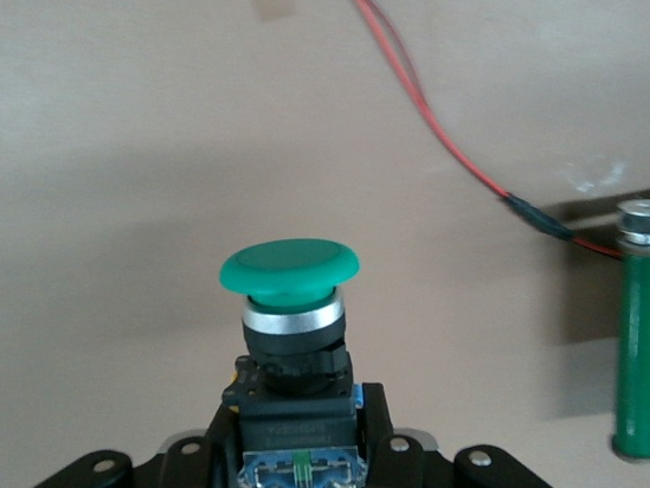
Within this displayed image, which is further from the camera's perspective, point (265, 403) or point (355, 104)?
point (355, 104)

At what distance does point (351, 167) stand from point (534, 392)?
23.9cm

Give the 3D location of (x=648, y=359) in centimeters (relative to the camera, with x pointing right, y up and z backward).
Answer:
(20.4, -7.3, -28.3)

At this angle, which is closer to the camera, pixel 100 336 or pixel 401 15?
pixel 401 15

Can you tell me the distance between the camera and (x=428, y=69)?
0.952ft

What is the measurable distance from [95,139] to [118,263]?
0.088m

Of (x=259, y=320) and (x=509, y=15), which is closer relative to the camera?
(x=259, y=320)

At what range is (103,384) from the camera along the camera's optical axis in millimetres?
363

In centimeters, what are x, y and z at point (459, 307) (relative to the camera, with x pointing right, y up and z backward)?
(10.2, -4.8, -34.5)

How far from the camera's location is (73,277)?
33.4 cm

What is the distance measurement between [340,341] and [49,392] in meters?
0.332

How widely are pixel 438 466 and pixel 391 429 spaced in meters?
0.017

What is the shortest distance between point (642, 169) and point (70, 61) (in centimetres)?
38.7

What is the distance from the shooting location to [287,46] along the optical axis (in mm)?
285

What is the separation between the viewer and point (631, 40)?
0.936 feet

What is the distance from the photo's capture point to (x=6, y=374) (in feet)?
1.179

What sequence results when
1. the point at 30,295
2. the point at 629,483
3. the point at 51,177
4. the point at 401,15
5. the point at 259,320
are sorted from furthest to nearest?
the point at 629,483
the point at 30,295
the point at 51,177
the point at 401,15
the point at 259,320

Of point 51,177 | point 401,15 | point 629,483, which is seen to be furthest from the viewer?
point 629,483

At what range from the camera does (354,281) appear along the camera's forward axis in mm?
337

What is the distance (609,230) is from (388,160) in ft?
0.559

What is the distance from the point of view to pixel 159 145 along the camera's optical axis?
30.4cm

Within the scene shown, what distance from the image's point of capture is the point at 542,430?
1.258ft

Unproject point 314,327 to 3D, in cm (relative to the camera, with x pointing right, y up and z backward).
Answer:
(-0.3, -2.2, -12.5)
